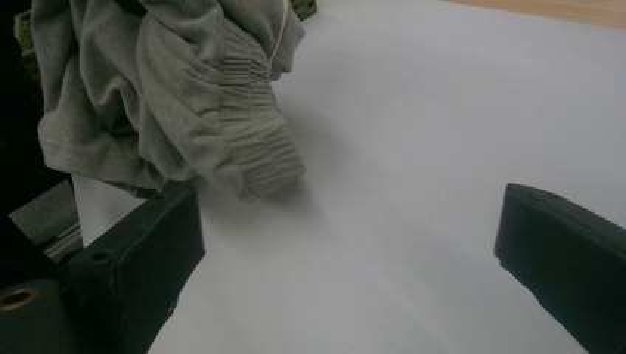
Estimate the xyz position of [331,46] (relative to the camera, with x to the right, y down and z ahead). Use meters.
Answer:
(0.025, -0.172, 0.423)

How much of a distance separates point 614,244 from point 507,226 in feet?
0.080

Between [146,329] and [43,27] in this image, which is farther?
[43,27]

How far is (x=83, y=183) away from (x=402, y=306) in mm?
364

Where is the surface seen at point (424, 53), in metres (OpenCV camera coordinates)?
(0.124, -0.136, 0.354)

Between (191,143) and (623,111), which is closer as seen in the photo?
(191,143)

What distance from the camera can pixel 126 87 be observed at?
24.0 cm

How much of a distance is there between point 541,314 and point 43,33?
14.72 inches

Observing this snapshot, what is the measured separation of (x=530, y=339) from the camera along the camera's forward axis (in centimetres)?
16.2

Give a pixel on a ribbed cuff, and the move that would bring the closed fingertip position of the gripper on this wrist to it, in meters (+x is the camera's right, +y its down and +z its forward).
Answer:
(259, 151), offset (-0.046, -0.024, 0.111)

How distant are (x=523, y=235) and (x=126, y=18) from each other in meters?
0.266

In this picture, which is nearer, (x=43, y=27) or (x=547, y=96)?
(x=43, y=27)

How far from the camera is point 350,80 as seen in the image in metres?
0.358

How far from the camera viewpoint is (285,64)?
267 mm

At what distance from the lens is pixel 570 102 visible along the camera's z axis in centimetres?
25.6

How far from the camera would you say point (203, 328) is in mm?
212

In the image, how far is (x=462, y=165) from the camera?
0.243 meters

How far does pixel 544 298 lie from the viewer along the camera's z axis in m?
0.078
